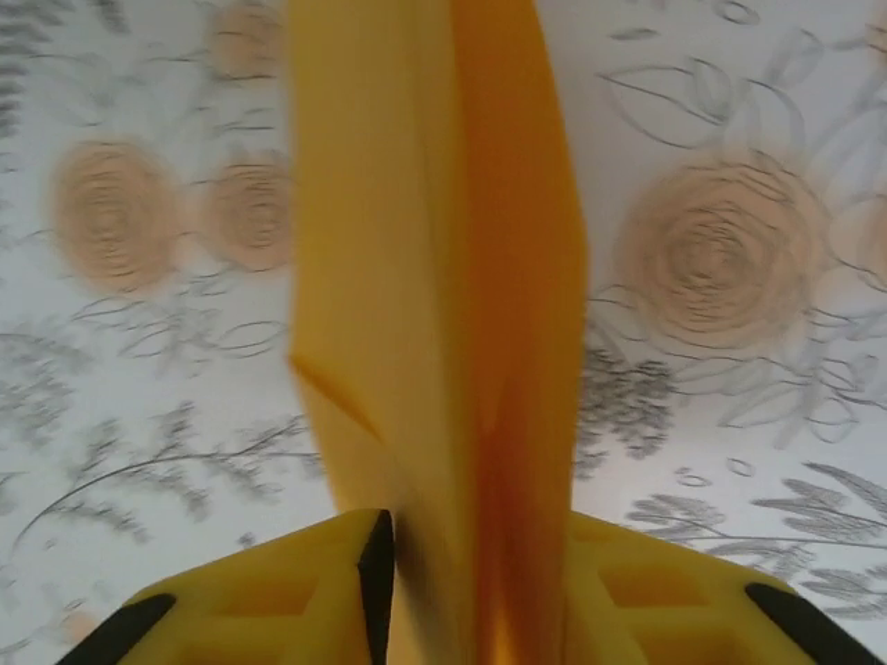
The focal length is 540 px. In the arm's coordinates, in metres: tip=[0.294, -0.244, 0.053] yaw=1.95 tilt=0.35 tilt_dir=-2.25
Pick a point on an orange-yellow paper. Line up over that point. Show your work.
Orange-yellow paper: at (441, 243)
Going straight down, the gripper lands at: (458, 530)
Error right in the picture ≈ -0.008 m
Error up in the picture ≈ 0.050 m
Picture right, in the arm's axes = (cos(yaw), sin(yaw)) = (cos(1.95), sin(1.95)) = (-0.370, 0.929)
Picture up, in the arm's axes = (-sin(yaw), cos(yaw)) = (-0.929, -0.370)
Move = error right × picture right + error up × picture up = -0.008 × (-0.370, 0.929) + 0.050 × (-0.929, -0.370) = (-0.043, -0.026) m
Goal = tip + move = (0.294, -0.244) + (-0.043, -0.026) = (0.251, -0.270) m
Distance to move = √((-0.043)² + (-0.026)²) = 0.050 m
Lined up to begin with (within 0.02 m)? 0.050 ≥ 0.02, so no
